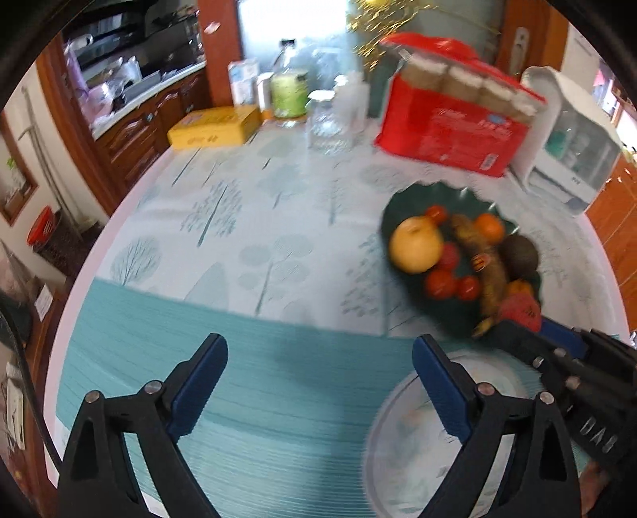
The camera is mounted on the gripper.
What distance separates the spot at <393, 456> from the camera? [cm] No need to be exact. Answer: About 16 centimeters from the camera.
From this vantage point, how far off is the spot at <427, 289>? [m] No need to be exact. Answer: It's 0.23 meters away.
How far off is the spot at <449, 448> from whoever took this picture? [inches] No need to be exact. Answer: Somewhere near 6 inches.
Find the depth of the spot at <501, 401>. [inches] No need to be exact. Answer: Depth: 2 inches.
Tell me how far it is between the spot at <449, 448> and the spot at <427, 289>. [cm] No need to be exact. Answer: Close to 16 centimeters.
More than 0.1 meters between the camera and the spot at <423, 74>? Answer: yes
